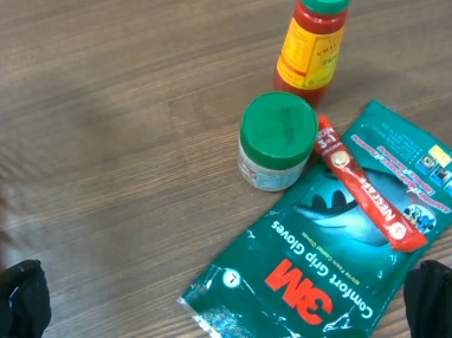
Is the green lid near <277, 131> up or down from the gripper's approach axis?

In the gripper frame, the vertical direction toward the green lid near <277, 131> is down.

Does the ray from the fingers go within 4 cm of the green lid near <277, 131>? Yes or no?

no

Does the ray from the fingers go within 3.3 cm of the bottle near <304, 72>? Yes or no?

no

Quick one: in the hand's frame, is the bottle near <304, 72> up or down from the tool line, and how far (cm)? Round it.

The TCP, moving up or down in the gripper's own frame to center on the bottle near <304, 72>, needs to go 3 cm down.

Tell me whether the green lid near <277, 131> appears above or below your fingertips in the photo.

The green lid near <277, 131> appears above the fingertips in the photo.

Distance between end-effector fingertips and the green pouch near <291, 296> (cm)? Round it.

It's 25 cm.

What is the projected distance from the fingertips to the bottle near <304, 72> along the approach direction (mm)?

About 290 mm.

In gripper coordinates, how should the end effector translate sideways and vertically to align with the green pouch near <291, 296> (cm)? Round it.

The gripper should go 5 cm to the right and 19 cm down.

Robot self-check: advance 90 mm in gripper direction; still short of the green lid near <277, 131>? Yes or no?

yes

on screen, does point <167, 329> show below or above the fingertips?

In the frame, point <167, 329> is below the fingertips.

